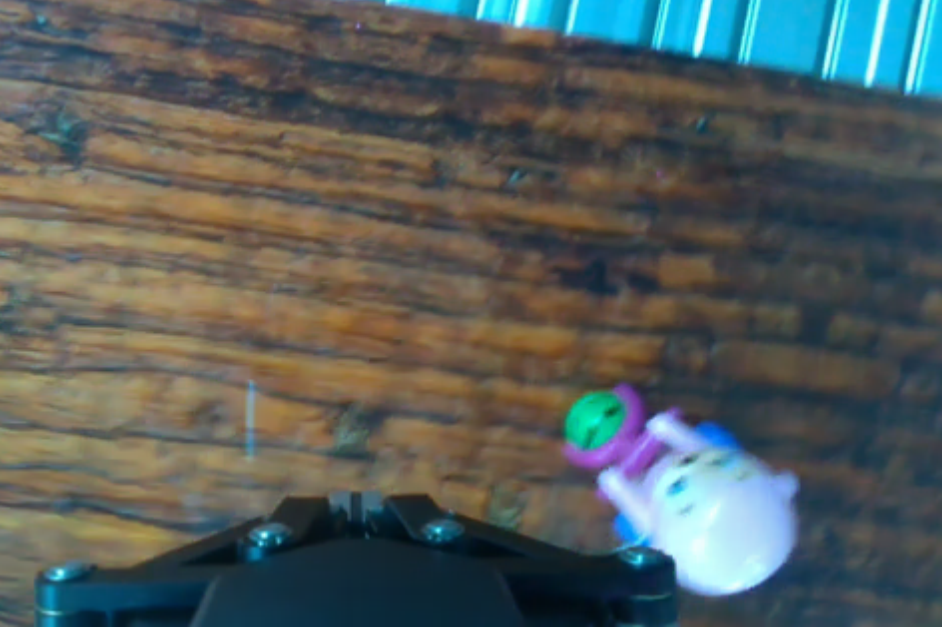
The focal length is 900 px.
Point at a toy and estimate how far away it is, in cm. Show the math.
Location: (699, 498)
Edge pixels: (567, 419), (782, 560)
Size in the image = √((782 - 567)² + (560 - 419)²) = 257 px
Real size ≈ 9.8 cm
Distance from the camera = focal length × real size / size in the image = 900 × 9.8 / 257 = 34.3 cm
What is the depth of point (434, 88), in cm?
39.0
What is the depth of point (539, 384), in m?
0.397
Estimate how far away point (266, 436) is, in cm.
38.9
